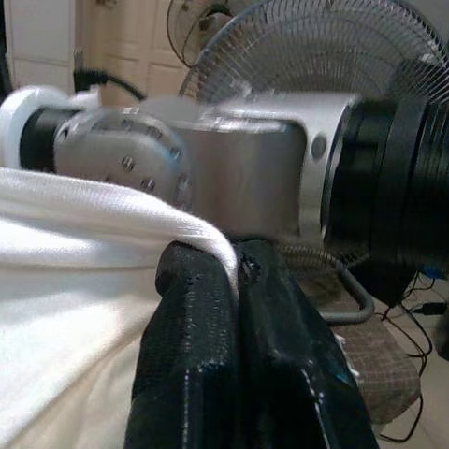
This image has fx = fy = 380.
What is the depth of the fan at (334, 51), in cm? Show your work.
Actual size ≈ 24.9 cm
Edge pixels: (201, 52), (444, 51)
Size in pixels = √((444 − 201)² + (52 − 51)²) = 243 px
Distance = focal length × actual size ÷ size in pixels = 380 × 24.9 ÷ 243 = 38.9 cm
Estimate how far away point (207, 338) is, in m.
0.061
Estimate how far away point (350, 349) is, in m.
0.655
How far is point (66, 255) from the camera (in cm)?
10.3
